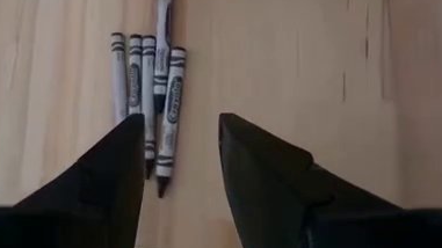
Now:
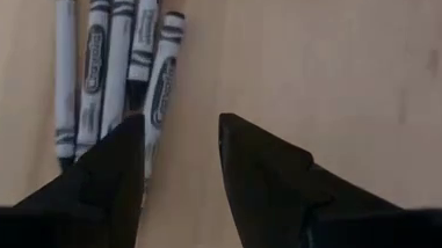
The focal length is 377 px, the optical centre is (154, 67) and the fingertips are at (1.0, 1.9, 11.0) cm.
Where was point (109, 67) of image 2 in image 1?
[143, 88]
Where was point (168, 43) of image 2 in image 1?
[175, 68]
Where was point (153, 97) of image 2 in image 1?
[168, 104]
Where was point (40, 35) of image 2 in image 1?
[106, 75]
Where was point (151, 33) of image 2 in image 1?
[164, 63]
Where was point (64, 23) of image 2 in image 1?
[116, 65]
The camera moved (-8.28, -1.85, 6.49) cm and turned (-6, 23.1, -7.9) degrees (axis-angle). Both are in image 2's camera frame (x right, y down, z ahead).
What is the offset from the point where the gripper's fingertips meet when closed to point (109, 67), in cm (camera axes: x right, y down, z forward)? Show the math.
Match in image 1: (143, 88)
Lens distortion: small
Corrected for the turn = (143, 88) rotated by (6, -23.1, 7.9) degrees = (-20, 35)
Disparity in x = -20 - 109 = -129 px
Pixels from centre = -20 - 154 = -174 px
Depth = (focal length * move right - pixels from centre * move ahead) / disparity = (377 * (-8.28) - (-174) * 6.49) / (-129) = (-3121.56 - (-1129.26)) / (-129) = -1992.3 / (-129) = 15.4 cm
Right of the camera = (x - centre x) * depth / focal length = (109 - 154) * 15.4 / 377 = -1.8 cm
Down from the camera = (y - centre y) * depth / focal length = (67 - 67) * 15.4 / 377 = 0.0 cm
Offset = (right, down, depth) - fingertips = (-1.8, 0.0, 15.4) - (1.0, 1.9, 11.0) = (-2.8, -1.9, 4.4) cm
Between the fingers? no
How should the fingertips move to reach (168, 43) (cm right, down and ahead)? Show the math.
Match in image 1: (175, 68)
Lens distortion: small
Corrected for the turn = (175, 68) rotated by (6, -23.1, 7.9) degrees = (20, 19)
Disparity in x = 20 - 168 = -148 px
Pixels from centre = 20 - 154 = -134 px
Depth = (focal length * move right - pixels from centre * move ahead) / disparity = (377 * (-8.28) - (-134) * 6.49) / (-148) = (-3121.56 - (-869.66)) / (-148) = -2251.9 / (-148) = 15.2 cm
Right of the camera = (x - centre x) * depth / focal length = (168 - 154) * 15.2 / 377 = 0.6 cm
Down from the camera = (y - centre y) * depth / focal length = (43 - 67) * 15.2 / 377 = -1.0 cm
Offset = (right, down, depth) - fingertips = (0.6, -1.0, 15.2) - (1.0, 1.9, 11.0) = (-0.4, -2.9, 4.2) cm
Between the fingers? no
